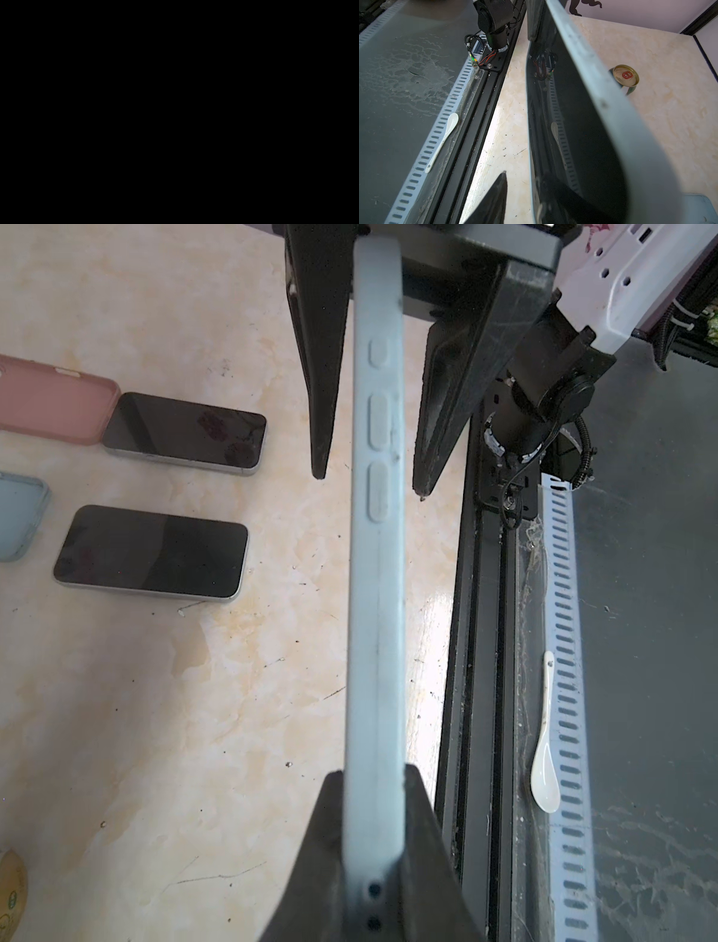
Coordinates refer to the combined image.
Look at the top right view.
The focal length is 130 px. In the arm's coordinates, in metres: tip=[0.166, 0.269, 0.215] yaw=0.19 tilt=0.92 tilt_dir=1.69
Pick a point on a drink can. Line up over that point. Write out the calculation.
Drink can: pixel (625, 76)
Where the gripper would land: (531, 177)
Gap right in the picture ≈ 0.207 m
Gap up in the picture ≈ 0.170 m
Picture right, in the arm's axes = (cos(yaw), sin(yaw)) = (cos(0.19), sin(0.19)) = (0.982, 0.189)
Picture up, in the arm's axes = (-sin(yaw), cos(yaw)) = (-0.189, 0.982)
Move = gap right * picture right + gap up * picture up = 0.207 * (0.982, 0.189) + 0.170 * (-0.189, 0.982) = (0.171, 0.206) m
Goal = tip + move = (0.166, 0.269) + (0.171, 0.206) = (0.337, 0.475) m
Distance to move = sqrt(0.171^2 + 0.206^2) = 0.268 m
Lined up before the move (within 0.02 m)? 0.268 >= 0.02, so no
